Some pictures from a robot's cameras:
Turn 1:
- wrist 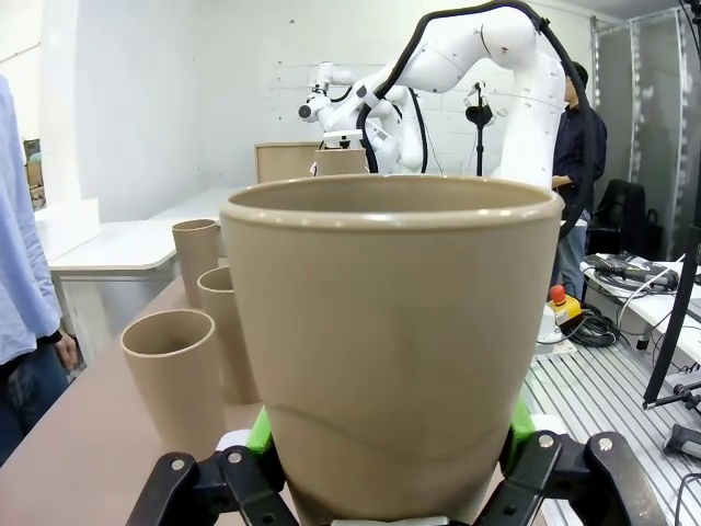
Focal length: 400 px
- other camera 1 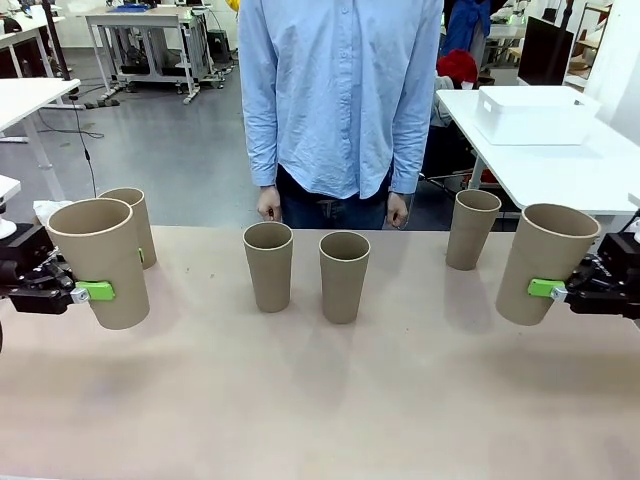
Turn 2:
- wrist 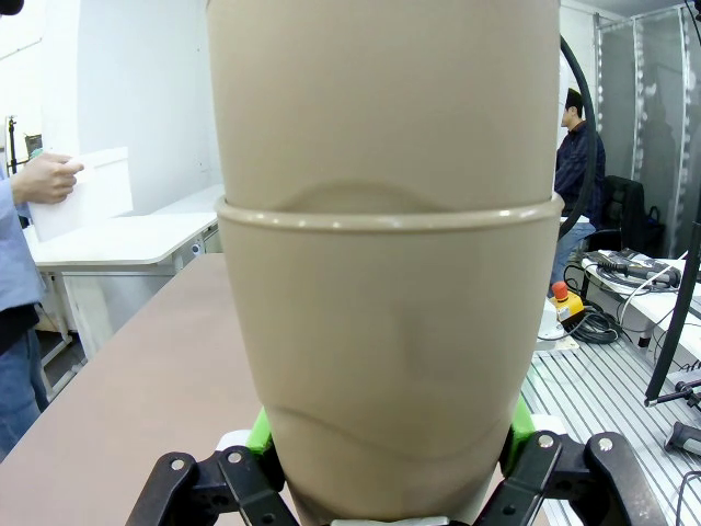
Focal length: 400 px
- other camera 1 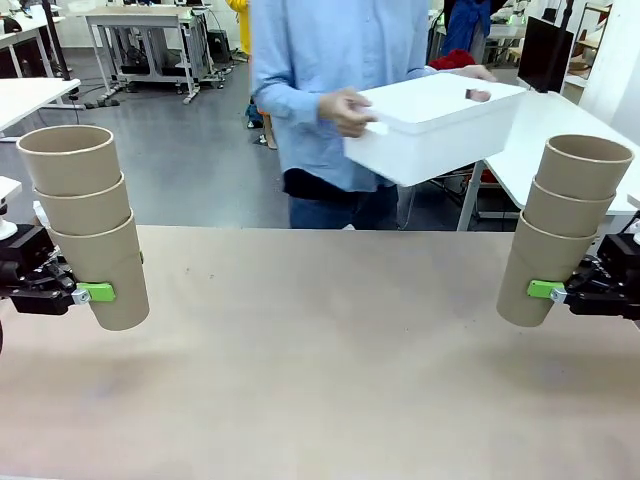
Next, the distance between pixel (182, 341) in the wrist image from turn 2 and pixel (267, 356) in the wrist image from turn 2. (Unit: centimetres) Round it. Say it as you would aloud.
Fifty-nine centimetres
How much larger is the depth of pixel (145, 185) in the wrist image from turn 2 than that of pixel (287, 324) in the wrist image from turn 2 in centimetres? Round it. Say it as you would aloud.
Two hundred fourteen centimetres
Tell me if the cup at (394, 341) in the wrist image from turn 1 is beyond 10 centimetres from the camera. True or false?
False
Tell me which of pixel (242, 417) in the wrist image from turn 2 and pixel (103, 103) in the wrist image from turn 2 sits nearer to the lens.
Pixel (242, 417) in the wrist image from turn 2
